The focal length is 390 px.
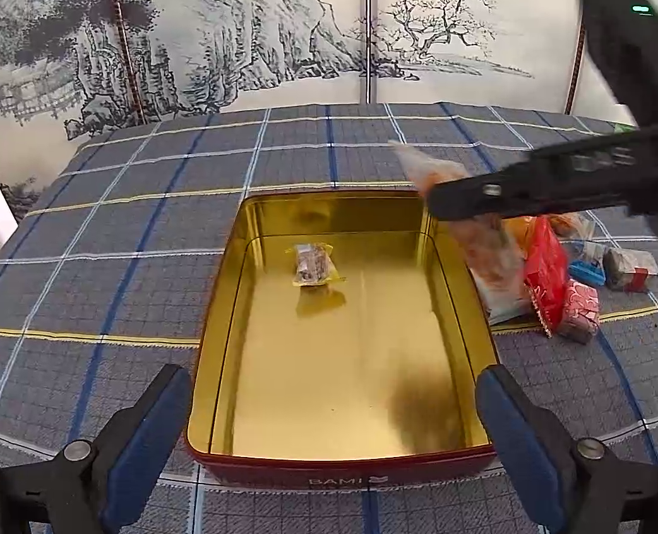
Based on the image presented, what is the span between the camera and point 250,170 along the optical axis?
1.563 feet

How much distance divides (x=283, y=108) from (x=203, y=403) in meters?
0.561

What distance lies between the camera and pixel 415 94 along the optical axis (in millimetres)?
759

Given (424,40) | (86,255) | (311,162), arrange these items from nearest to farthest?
(86,255), (311,162), (424,40)

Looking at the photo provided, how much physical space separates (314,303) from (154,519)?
0.201m

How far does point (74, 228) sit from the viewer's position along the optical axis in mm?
406

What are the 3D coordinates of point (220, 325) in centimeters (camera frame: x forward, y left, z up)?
(26.3, 7.6, -4.1)

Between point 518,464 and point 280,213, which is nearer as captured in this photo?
point 518,464

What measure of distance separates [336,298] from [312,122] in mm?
377

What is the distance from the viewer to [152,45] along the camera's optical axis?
2.041 ft

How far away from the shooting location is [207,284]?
32.8 centimetres

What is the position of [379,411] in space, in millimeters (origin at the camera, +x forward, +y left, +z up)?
(238, -32, -93)

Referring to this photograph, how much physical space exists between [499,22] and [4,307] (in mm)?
950

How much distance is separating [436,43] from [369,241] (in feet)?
1.868

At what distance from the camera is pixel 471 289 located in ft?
0.829

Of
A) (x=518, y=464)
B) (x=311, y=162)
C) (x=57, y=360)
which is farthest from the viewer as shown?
(x=311, y=162)

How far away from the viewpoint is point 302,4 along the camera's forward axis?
0.620 metres

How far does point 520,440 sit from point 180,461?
210 millimetres

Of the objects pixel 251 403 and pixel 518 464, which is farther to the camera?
pixel 251 403

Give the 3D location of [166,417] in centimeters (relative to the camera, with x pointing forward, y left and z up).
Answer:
(9.1, 4.3, -4.0)

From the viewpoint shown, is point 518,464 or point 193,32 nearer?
point 518,464

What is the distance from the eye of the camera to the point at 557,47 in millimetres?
655

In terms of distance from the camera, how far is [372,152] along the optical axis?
1.649 feet
